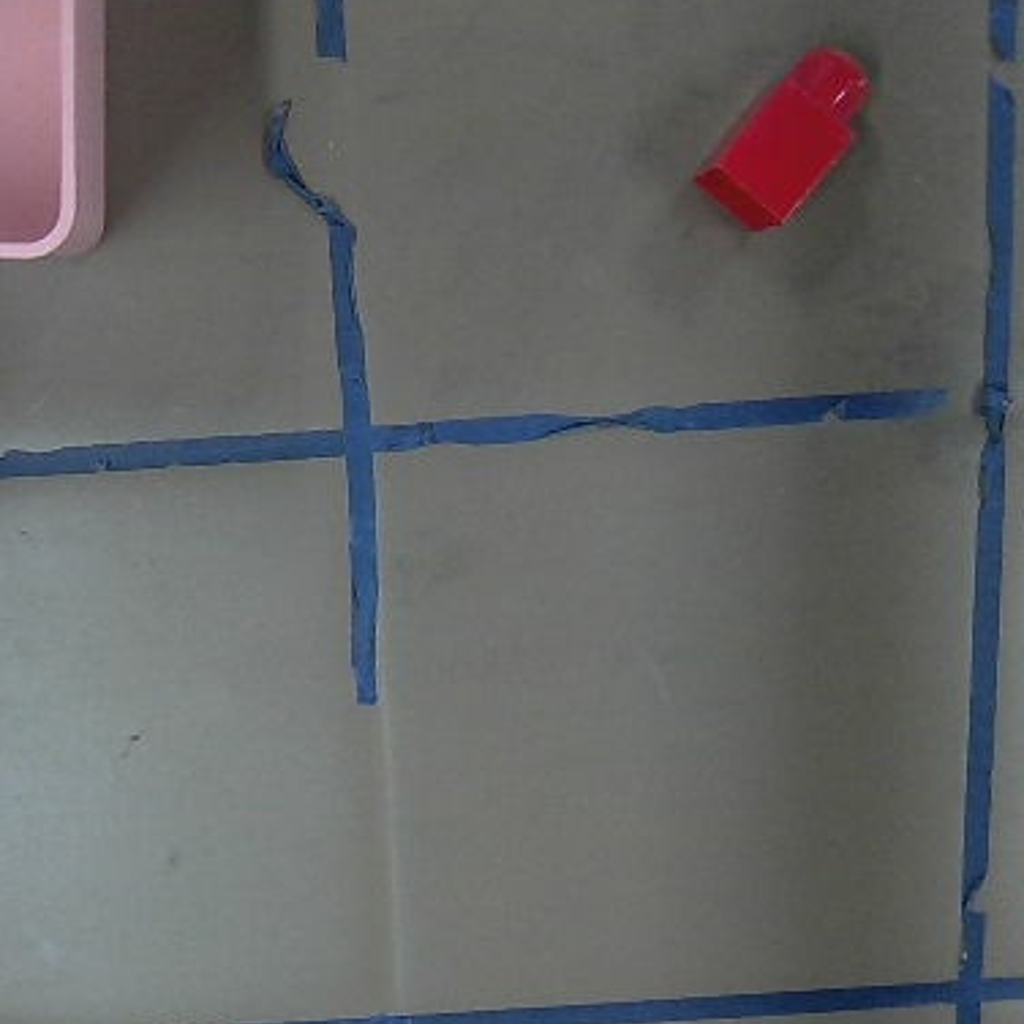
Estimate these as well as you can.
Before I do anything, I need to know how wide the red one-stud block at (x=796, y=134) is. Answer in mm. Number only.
32
